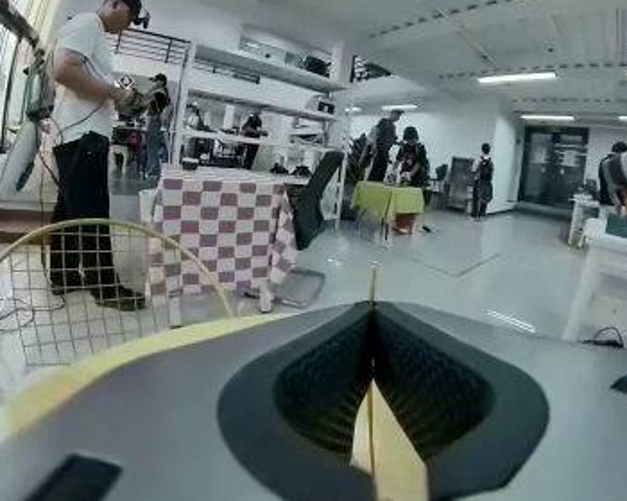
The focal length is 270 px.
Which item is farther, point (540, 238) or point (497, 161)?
point (497, 161)

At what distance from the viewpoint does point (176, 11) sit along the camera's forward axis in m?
5.280

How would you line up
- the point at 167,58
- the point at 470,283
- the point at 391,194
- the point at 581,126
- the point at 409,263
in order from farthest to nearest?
the point at 167,58 > the point at 581,126 > the point at 391,194 > the point at 409,263 > the point at 470,283

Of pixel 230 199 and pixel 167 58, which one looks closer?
pixel 230 199

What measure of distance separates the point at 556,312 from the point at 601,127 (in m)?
5.332

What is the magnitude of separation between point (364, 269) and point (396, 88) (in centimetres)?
412.2

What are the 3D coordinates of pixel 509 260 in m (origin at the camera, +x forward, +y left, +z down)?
(2.890, -2.406, 0.245)

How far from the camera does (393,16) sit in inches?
104.13

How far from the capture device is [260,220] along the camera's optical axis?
4.760ft

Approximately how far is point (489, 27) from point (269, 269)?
12.878 feet

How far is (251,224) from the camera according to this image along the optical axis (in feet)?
4.710

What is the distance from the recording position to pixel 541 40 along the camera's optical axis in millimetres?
2080

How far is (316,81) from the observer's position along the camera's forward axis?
2.994 metres

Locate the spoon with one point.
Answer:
(373,288)

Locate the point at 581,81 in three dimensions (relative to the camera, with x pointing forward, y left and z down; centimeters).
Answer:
(263.1, -463.7, -270.7)

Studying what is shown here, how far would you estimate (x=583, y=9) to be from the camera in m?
1.103

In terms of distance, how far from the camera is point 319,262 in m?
2.652

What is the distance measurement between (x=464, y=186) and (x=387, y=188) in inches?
117.76
